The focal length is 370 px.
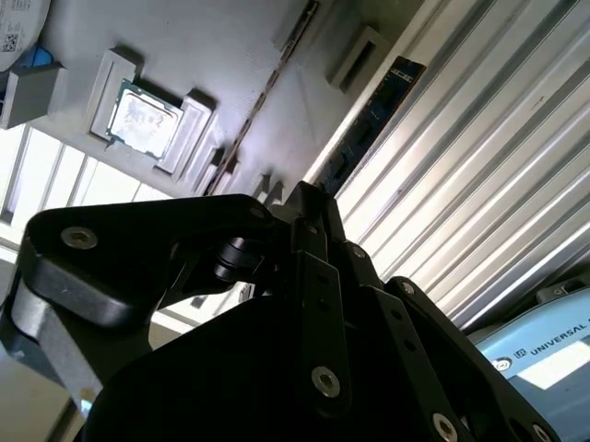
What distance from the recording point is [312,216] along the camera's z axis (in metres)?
0.129

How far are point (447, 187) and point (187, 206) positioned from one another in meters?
0.217

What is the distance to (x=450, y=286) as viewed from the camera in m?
0.307

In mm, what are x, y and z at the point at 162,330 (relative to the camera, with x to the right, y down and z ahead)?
(-119, 100, 330)

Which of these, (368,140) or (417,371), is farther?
(368,140)

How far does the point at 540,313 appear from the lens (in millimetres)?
278

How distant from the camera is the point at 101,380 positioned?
6.1 centimetres

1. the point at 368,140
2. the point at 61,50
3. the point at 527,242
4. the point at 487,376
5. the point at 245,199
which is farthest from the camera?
the point at 527,242

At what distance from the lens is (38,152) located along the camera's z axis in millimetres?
245

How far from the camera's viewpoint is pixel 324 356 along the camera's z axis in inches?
2.65

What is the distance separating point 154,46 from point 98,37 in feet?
0.103

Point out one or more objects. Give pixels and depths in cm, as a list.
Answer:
- ram [378,110]: 14.1 cm

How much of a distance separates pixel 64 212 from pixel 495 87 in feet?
0.803

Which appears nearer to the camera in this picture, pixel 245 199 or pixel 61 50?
pixel 245 199

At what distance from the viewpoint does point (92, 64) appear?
21.1cm

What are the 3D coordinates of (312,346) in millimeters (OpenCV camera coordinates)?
(4, 24, 68)

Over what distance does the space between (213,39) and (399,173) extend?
0.484 ft

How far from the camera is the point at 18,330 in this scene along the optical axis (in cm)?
7.6
